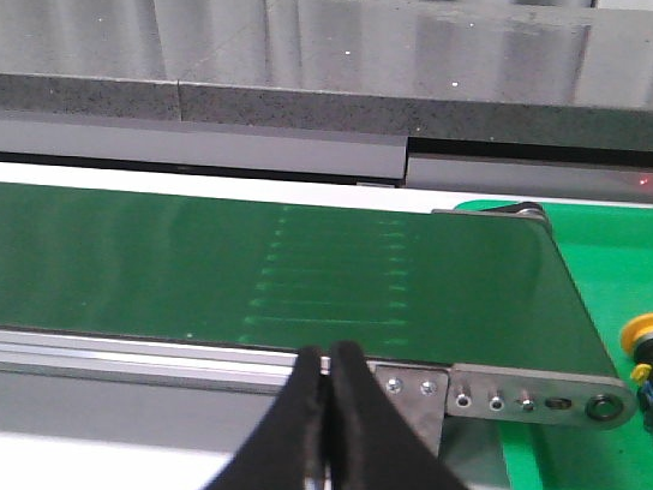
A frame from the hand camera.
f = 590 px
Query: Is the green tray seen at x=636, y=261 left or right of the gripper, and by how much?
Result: Estimate: 24.1 cm right.
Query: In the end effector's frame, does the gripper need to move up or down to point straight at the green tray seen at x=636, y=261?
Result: Go down.
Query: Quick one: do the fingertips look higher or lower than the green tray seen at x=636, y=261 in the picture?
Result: In the picture, the fingertips appear lower than the green tray seen at x=636, y=261.
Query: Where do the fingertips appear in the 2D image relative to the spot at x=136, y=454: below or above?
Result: The fingertips appear above the spot at x=136, y=454 in the 2D image.
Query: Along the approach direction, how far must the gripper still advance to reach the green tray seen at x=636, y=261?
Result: The green tray seen at x=636, y=261 is 33.9 cm ahead.
